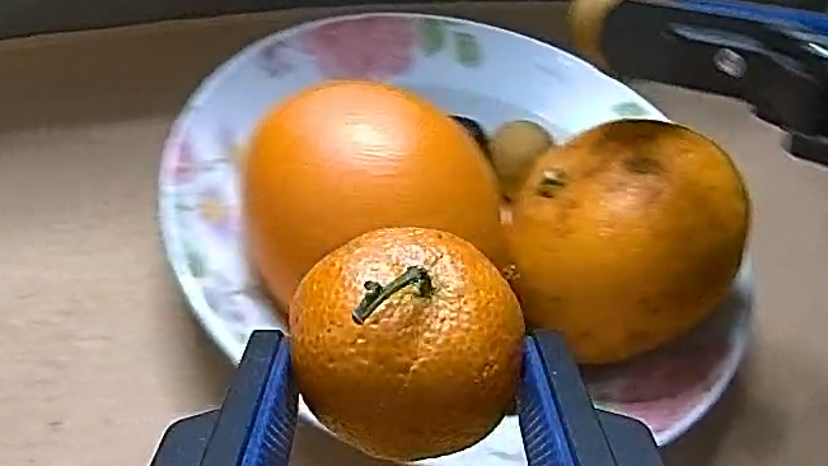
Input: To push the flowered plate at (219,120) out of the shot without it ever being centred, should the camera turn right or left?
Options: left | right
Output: right
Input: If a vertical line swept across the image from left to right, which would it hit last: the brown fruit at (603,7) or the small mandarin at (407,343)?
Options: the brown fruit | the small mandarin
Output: the brown fruit
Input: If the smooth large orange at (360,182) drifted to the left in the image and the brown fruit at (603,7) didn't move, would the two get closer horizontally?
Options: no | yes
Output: no
